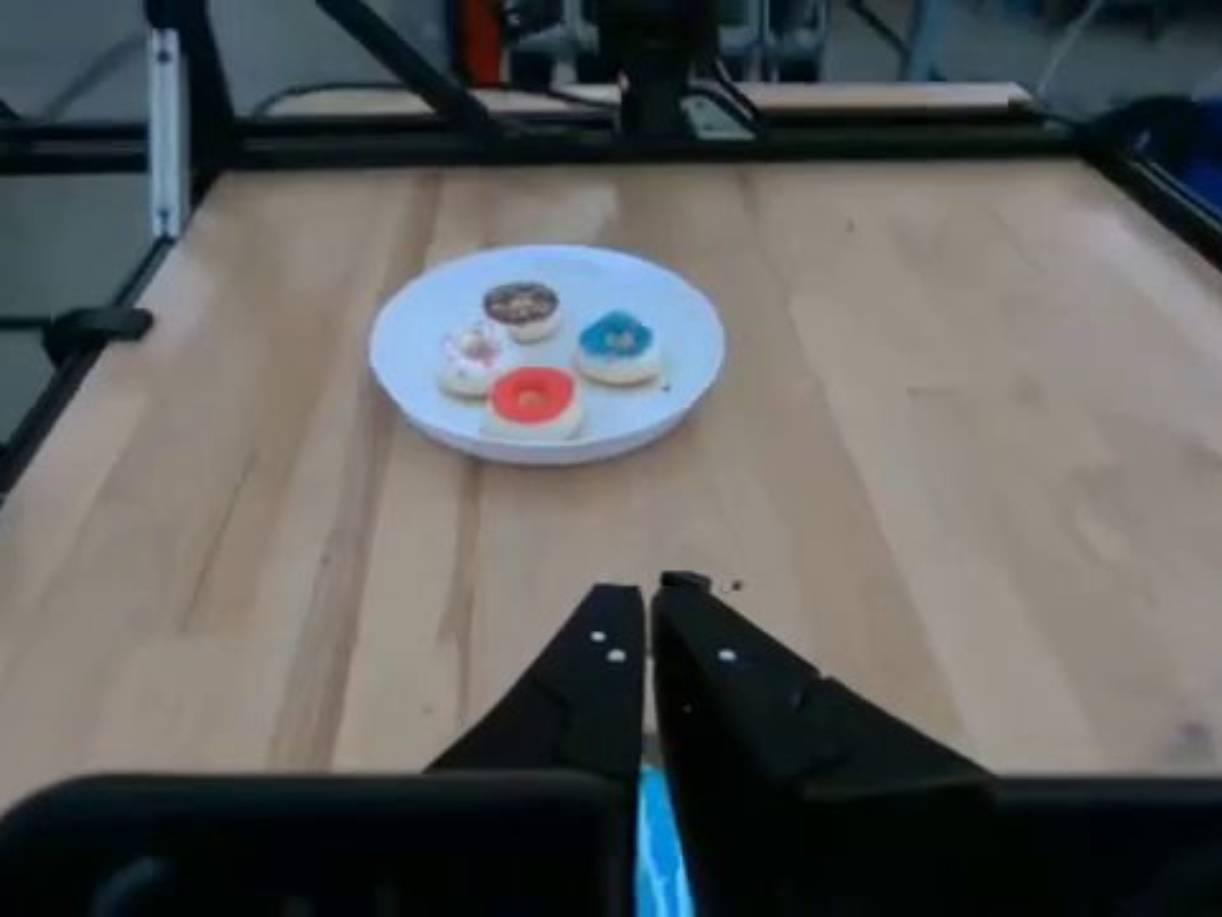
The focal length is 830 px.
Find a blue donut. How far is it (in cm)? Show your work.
Pixel: (619, 340)
Edges: (581, 334), (653, 334)
Span in the image = 653 - 581 = 72 px
True span ≈ 3.9 cm
Distance = focal length · true span / span in the image = 830 · 3.9 / 72 = 45.0 cm
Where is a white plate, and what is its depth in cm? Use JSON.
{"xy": [602, 281], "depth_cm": 51.5}
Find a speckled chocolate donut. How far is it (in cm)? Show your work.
Pixel: (523, 304)
Edges: (484, 313), (558, 313)
Span in the image = 558 - 484 = 74 px
True span ≈ 4.3 cm
Distance = focal length · true span / span in the image = 830 · 4.3 / 74 = 48.2 cm
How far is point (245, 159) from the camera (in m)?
0.677
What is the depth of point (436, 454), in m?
0.419
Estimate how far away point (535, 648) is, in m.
0.332
